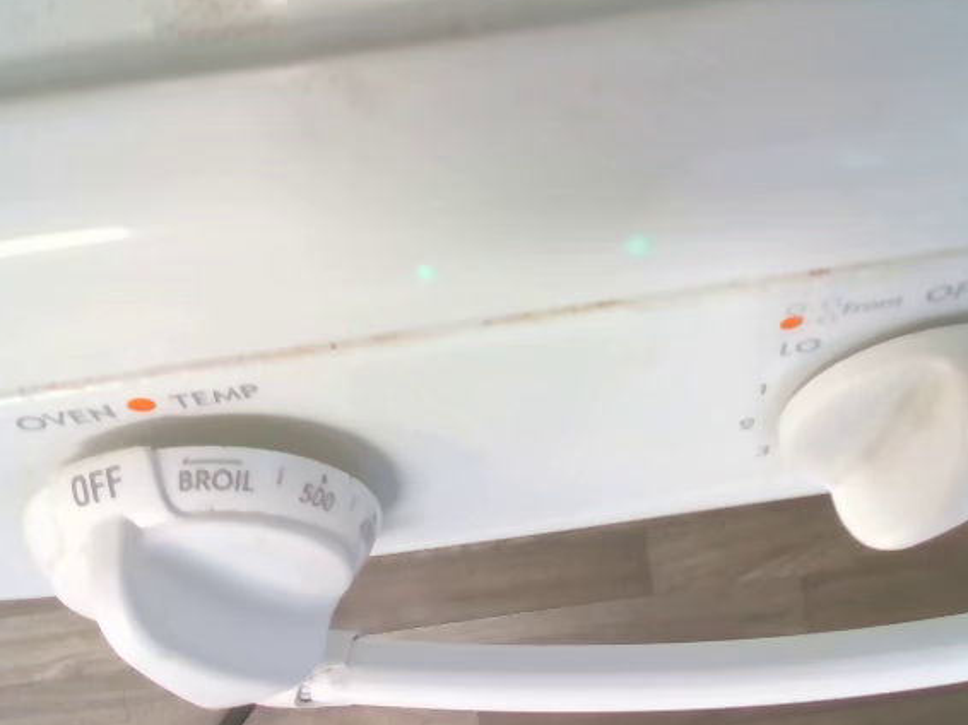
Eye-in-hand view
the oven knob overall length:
5.5 cm
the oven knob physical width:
3.7 cm
